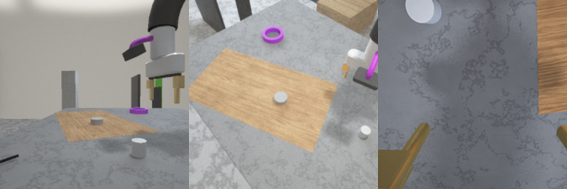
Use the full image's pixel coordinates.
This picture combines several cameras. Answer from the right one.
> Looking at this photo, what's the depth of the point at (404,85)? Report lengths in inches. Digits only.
9.3
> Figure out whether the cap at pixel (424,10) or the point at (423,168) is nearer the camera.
cap at pixel (424,10)
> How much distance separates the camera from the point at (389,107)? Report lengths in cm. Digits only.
25.2
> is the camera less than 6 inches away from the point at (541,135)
nope
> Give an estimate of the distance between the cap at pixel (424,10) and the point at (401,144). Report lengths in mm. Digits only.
223
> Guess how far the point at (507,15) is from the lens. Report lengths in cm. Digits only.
18.8
